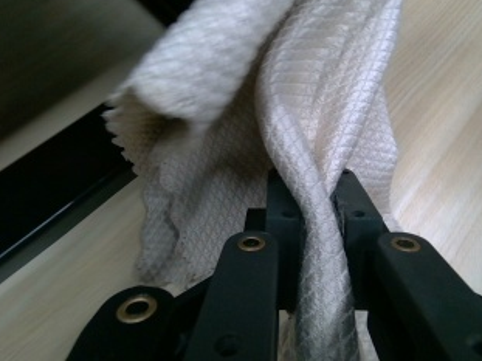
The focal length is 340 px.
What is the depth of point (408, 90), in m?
0.17
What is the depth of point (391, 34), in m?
0.11
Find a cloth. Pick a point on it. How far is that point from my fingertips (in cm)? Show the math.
Where the fingertips would meet: at (307, 197), depth ≈ 11.4 cm
Cloth: at (315, 89), depth ≈ 9.9 cm
Ahead = object depth - fingertip depth = 9.9 - 11.4 = -1.5 cm
Right of the fingertips ≈ 0.1 cm
Down from the fingertips ≈ -3.3 cm
Distance = sqrt(ahead^2 + right^2 + down^2) = sqrt((-1.5)^2 + 0.1^2 + (-3.3)^2) = 3.6 cm
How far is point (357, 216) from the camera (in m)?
0.08
